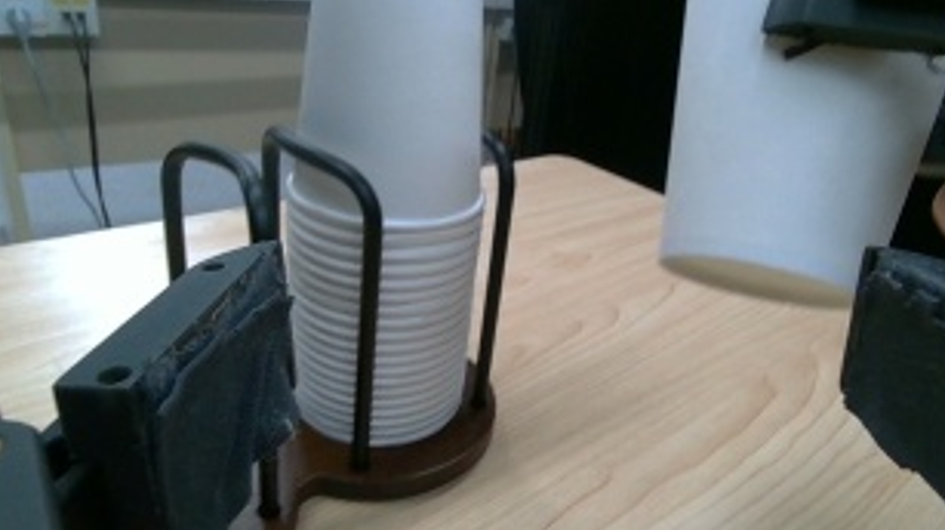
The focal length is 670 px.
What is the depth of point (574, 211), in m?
0.569
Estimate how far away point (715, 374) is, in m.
0.368
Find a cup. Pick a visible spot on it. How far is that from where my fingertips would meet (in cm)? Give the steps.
Where the fingertips would meet: pixel (562, 306), depth ≈ 11.2 cm
Cup: pixel (801, 127), depth ≈ 15.8 cm
Ahead = object depth - fingertip depth = 15.8 - 11.2 = 4.6 cm
Right of the fingertips ≈ 6.1 cm
Down from the fingertips ≈ -4.0 cm
Straight-line distance = √(ahead² + right² + down²) = √(4.6² + 6.1² + (-4.0)²) = 8.6 cm
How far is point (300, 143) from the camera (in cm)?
21.8
